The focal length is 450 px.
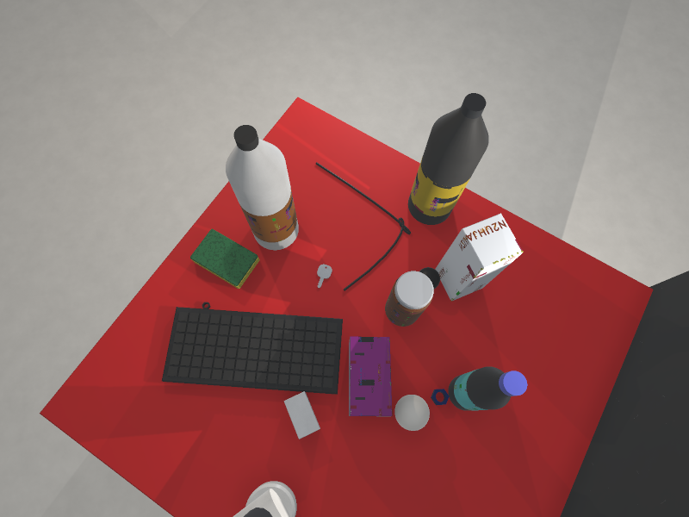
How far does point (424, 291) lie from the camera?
0.689 m

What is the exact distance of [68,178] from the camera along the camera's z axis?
1.592 meters

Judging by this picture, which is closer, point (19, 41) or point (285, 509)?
point (285, 509)

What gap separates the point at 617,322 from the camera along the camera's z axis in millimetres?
824

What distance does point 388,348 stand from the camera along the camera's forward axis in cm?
72.6

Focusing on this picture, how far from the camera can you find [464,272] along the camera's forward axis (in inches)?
28.38

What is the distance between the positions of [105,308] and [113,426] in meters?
0.794

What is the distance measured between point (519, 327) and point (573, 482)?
261 mm

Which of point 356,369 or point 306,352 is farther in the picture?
point 306,352

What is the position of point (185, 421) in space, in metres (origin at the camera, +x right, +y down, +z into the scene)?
(-0.268, 0.275, 0.756)

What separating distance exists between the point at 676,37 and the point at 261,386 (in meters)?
2.181

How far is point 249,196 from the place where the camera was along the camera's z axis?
2.146 ft

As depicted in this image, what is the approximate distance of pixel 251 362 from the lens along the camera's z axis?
30.45 inches

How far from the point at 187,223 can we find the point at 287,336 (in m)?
0.909

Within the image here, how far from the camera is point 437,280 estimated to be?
0.807 metres

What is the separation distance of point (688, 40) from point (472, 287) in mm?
1869

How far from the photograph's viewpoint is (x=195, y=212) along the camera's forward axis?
1.557 m

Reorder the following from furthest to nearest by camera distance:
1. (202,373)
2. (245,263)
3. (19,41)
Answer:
(19,41) > (245,263) > (202,373)

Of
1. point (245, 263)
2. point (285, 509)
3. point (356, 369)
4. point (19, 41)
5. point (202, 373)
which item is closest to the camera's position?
point (285, 509)

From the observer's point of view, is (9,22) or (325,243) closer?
(325,243)

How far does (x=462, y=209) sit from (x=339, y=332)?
348mm

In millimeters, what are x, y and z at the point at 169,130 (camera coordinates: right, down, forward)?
(-650, -475, 1665)

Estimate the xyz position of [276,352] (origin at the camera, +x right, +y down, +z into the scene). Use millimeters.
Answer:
(-117, 164, 780)
